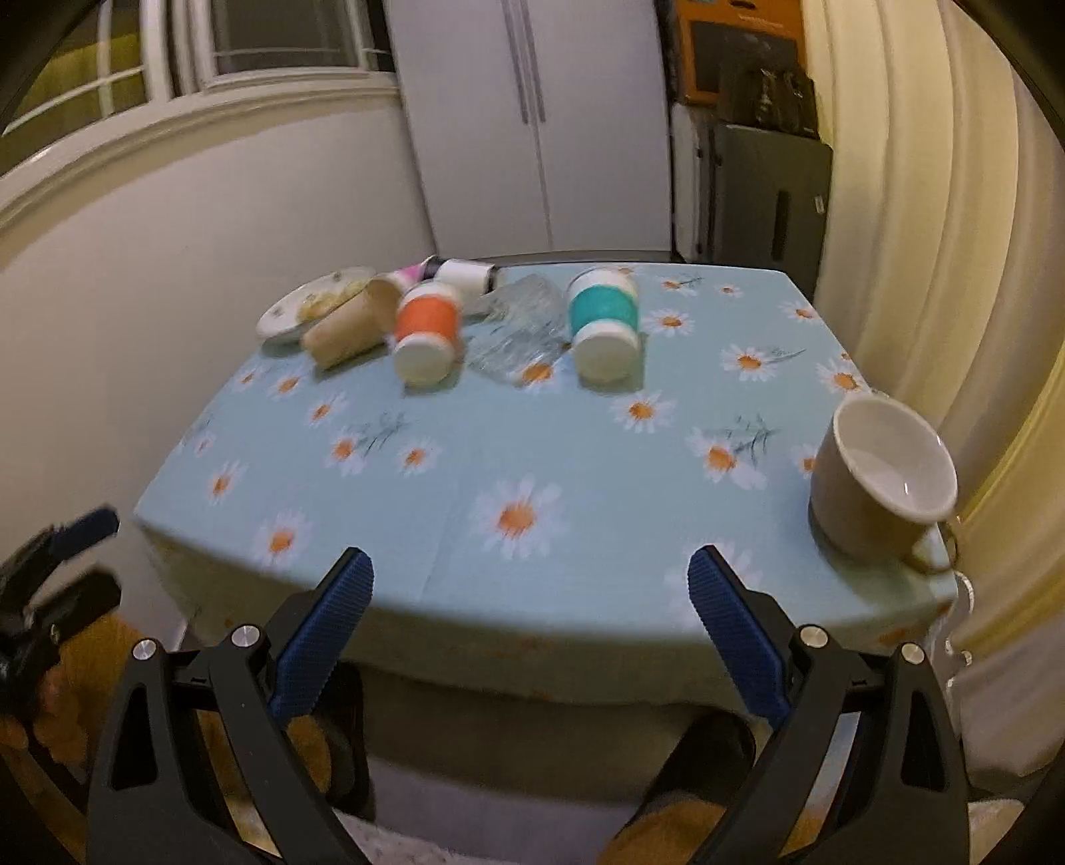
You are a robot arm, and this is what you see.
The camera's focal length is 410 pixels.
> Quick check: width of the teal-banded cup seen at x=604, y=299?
2.3 inches
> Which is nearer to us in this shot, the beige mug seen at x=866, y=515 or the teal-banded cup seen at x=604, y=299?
the beige mug
